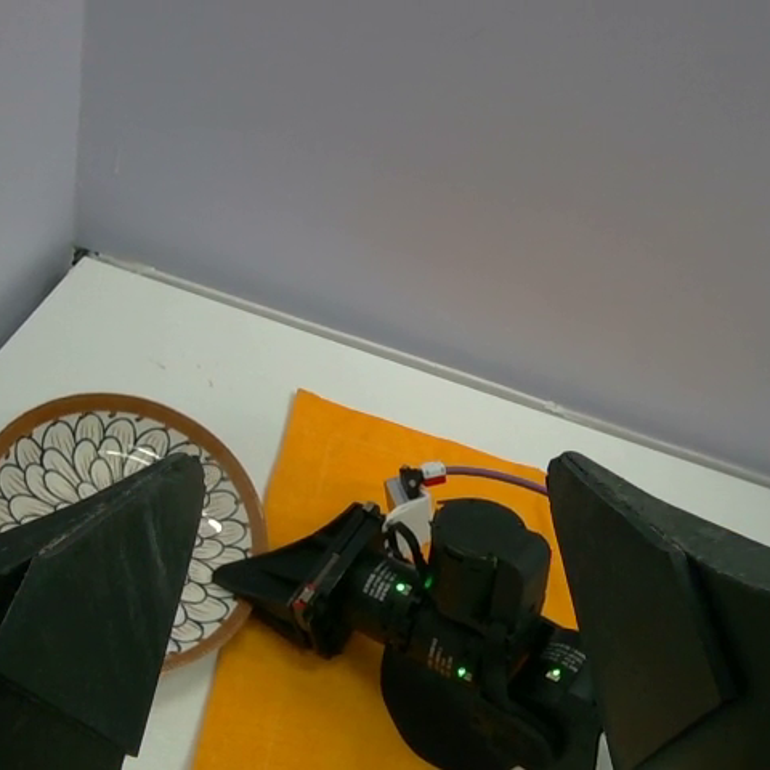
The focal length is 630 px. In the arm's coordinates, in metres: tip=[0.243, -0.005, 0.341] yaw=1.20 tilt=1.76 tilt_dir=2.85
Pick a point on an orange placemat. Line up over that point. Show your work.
Orange placemat: at (287, 709)
Going straight down, the gripper lands: below the picture
Gap right in the picture ≈ 0.051 m
Gap up in the picture ≈ 0.087 m
Picture right, in the arm's axes = (cos(yaw), sin(yaw)) = (cos(1.20), sin(1.20)) = (0.362, 0.932)
Picture up, in the arm's axes = (-sin(yaw), cos(yaw)) = (-0.932, 0.362)
Move = gap right × picture right + gap up × picture up = 0.051 × (0.362, 0.932) + 0.087 × (-0.932, 0.362) = (-0.063, 0.079) m
Goal = tip + move = (0.243, -0.005) + (-0.063, 0.079) = (0.180, 0.074) m
Distance to move = √((-0.063)² + 0.079²) = 0.101 m
Lined up to begin with (within 0.02 m)? 0.101 ≥ 0.02, so no
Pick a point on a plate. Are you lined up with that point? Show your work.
Plate: at (72, 445)
Going straight down, the gripper lands: below the picture
Gap right in the picture ≈ -0.144 m
Gap up in the picture ≈ 0.222 m
Picture right, in the arm's axes = (cos(yaw), sin(yaw)) = (cos(1.20), sin(1.20)) = (0.362, 0.932)
Picture up, in the arm's axes = (-sin(yaw), cos(yaw)) = (-0.932, 0.362)
Move = gap right × picture right + gap up × picture up = -0.144 × (0.362, 0.932) + 0.222 × (-0.932, 0.362) = (-0.259, -0.054) m
Goal = tip + move = (0.243, -0.005) + (-0.259, -0.054) = (-0.016, -0.059) m
Distance to move = √((-0.259)² + (-0.054)²) = 0.265 m
Lined up (within 0.02 m)? 0.265 ≥ 0.02, so no
